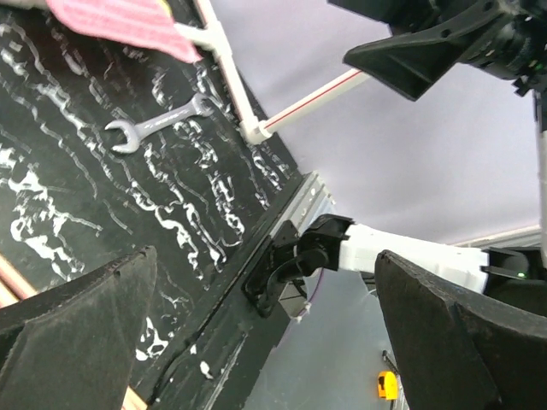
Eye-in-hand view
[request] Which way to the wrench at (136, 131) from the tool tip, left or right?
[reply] Pretty sure it's left.
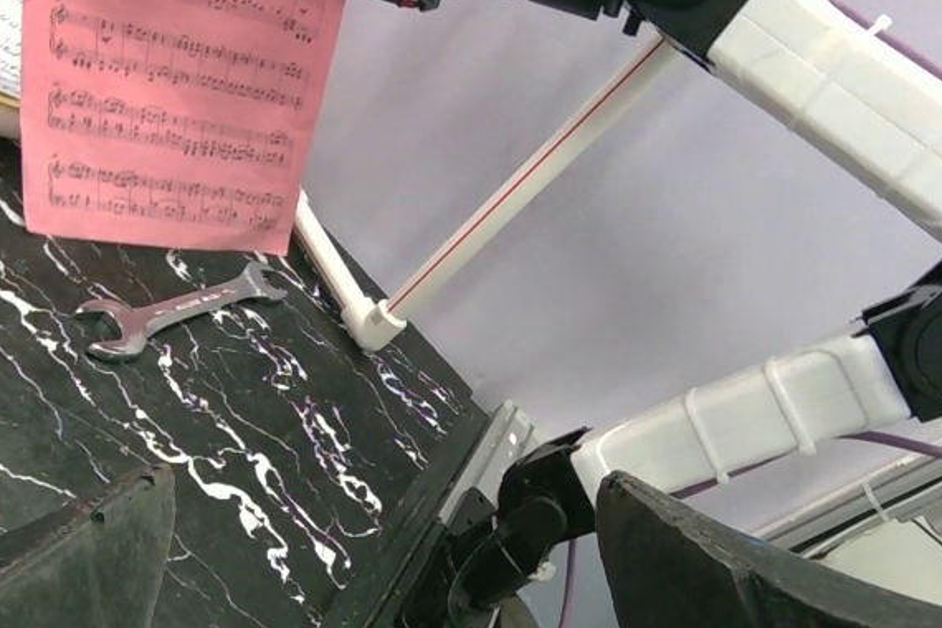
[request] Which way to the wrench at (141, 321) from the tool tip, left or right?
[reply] Pretty sure it's left.
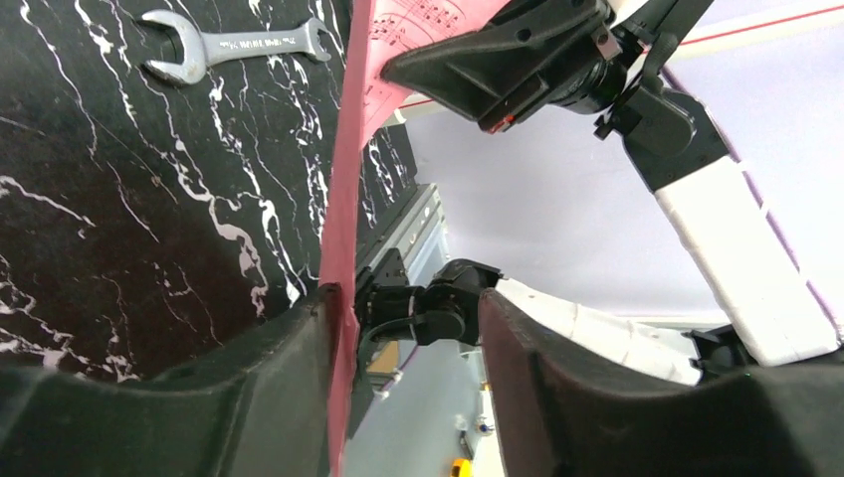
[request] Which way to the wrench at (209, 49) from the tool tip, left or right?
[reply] Pretty sure it's left.
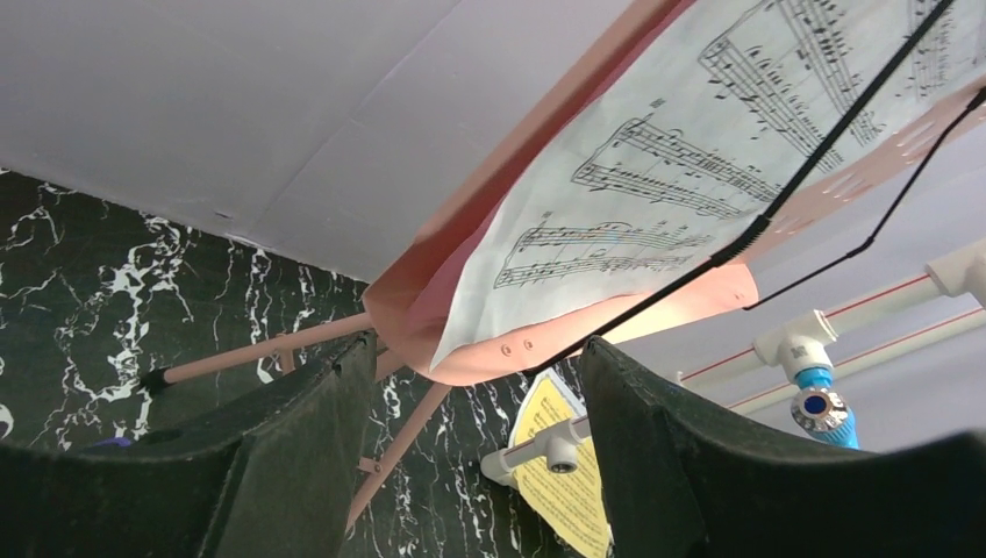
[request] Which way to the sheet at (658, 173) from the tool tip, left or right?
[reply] Pretty sure it's right.
